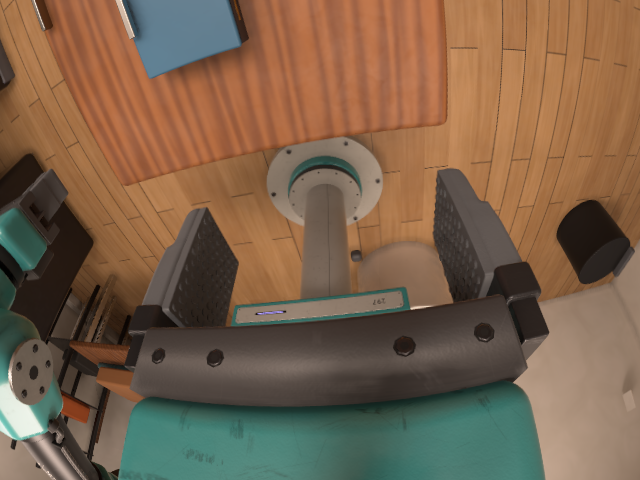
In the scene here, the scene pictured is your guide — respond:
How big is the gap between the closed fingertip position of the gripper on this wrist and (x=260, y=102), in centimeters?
34.3

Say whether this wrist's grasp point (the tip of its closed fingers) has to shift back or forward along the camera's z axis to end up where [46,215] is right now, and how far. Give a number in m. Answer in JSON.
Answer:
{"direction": "forward", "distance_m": 0.100}

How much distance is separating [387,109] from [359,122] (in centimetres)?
4.6

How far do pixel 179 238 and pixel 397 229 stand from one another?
63.59 inches

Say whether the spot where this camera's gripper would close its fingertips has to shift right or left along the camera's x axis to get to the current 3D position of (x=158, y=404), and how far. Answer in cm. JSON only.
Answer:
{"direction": "left", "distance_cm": 4.1}

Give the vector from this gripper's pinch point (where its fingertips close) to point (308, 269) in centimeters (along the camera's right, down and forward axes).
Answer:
(-3.9, 10.3, 84.9)

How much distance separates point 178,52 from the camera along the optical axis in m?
0.296

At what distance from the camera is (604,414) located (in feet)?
4.587

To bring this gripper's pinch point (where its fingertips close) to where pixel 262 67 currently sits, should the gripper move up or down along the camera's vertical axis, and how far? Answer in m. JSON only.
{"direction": "up", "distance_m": 0.226}

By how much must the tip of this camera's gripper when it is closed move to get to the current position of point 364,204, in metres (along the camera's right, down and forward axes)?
(0.214, -0.164, 1.341)

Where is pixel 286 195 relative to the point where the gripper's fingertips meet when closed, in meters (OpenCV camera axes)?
(-0.161, -0.203, 1.305)

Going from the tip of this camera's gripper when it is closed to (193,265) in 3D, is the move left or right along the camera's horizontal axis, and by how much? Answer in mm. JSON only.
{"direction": "left", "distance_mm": 49}

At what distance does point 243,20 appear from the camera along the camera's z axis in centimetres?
31.4

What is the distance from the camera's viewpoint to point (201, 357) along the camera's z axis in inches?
2.62

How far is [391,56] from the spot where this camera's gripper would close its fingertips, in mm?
338

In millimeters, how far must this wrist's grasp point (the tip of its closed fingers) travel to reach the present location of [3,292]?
279

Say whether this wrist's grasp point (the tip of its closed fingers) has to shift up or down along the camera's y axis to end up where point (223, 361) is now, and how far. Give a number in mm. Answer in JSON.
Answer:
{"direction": "down", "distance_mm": 36}

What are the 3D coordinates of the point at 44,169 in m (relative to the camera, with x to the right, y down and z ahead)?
(-1.667, -0.427, 1.292)

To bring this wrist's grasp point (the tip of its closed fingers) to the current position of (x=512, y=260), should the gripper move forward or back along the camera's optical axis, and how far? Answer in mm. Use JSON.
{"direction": "back", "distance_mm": 57}

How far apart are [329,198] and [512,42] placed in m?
1.031
